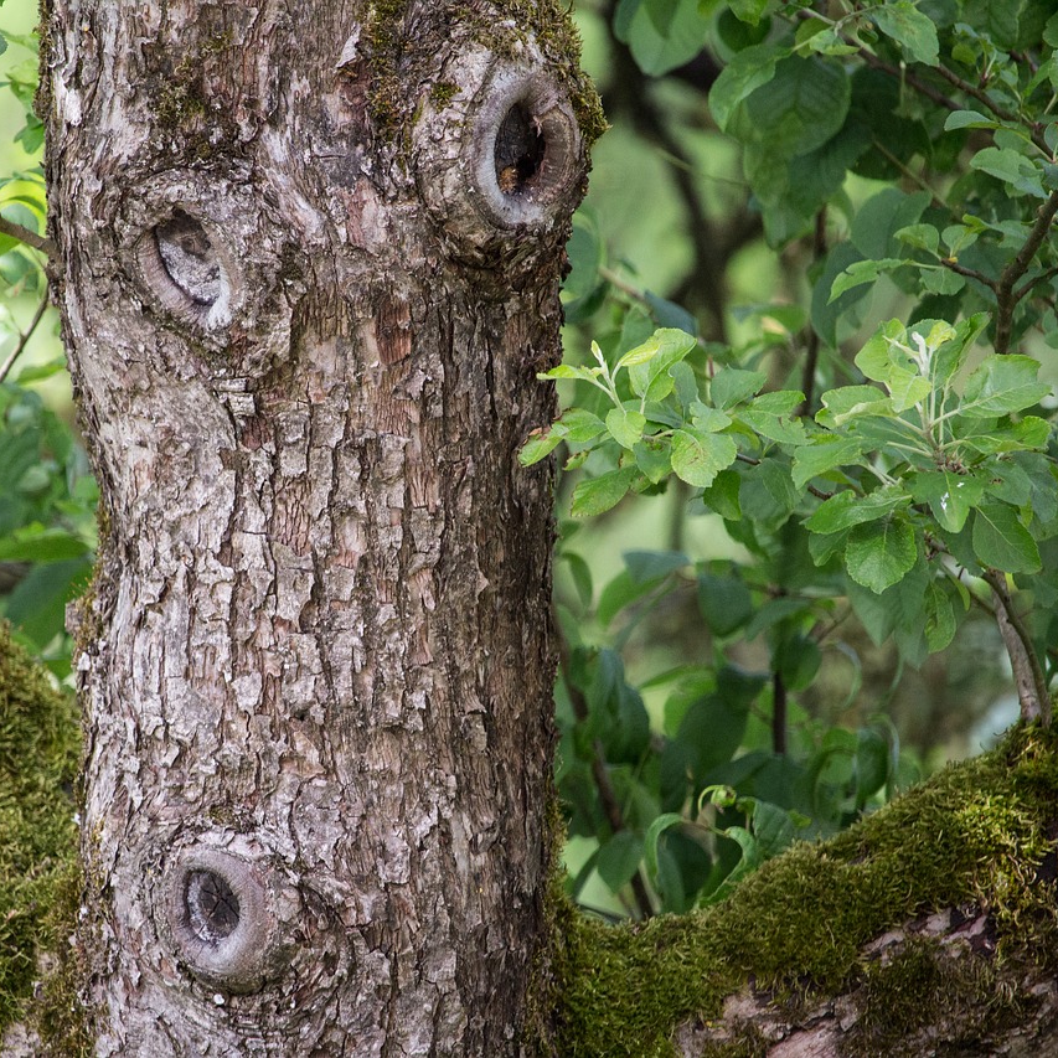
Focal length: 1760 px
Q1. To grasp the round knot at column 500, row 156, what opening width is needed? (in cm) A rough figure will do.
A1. Probably around 9 cm.

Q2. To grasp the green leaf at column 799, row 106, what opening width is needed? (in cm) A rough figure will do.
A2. Probably around 5 cm.

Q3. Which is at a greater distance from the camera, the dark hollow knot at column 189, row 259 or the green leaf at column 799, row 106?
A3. The green leaf is further away.

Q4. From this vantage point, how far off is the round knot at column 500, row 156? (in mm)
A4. It's 757 mm away.

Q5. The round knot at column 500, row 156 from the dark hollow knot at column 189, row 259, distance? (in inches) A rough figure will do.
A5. Around 6 in, point to point.

